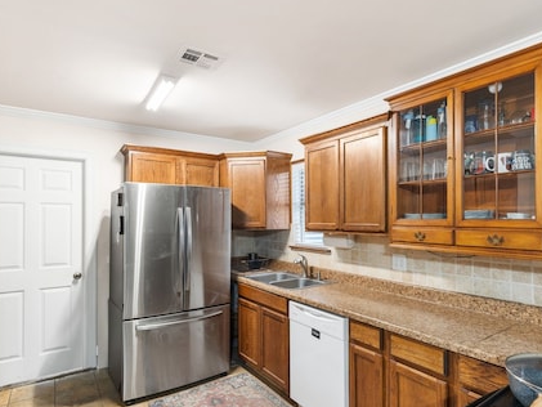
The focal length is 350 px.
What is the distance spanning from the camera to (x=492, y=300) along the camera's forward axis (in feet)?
6.57

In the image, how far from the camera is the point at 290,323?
2695 mm

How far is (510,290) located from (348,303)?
3.28 ft

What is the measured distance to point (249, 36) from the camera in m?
1.99

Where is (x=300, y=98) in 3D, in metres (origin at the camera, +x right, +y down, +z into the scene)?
(0.26, -0.87, 2.95)

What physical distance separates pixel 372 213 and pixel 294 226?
1.45 meters

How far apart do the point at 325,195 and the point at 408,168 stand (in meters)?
0.82

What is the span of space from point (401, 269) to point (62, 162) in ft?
10.7

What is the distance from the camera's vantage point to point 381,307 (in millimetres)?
2258

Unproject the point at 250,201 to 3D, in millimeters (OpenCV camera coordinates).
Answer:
(-205, -13, 3814)

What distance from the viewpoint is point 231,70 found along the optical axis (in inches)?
95.6

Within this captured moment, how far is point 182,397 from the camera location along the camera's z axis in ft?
9.62

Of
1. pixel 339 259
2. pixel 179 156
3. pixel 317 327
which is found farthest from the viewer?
pixel 179 156

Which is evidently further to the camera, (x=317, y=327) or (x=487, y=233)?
(x=317, y=327)

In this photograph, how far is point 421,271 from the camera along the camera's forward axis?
8.06 feet

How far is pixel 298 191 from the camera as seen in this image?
12.8 ft

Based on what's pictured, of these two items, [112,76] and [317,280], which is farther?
[317,280]

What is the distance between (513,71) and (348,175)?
1.26m

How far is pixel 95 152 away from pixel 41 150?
0.43 metres

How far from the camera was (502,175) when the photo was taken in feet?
5.88

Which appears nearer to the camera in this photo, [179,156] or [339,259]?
[339,259]

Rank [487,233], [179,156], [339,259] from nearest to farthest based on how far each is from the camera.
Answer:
1. [487,233]
2. [339,259]
3. [179,156]

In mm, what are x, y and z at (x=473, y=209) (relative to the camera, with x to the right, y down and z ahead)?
(1166, 35, 1905)
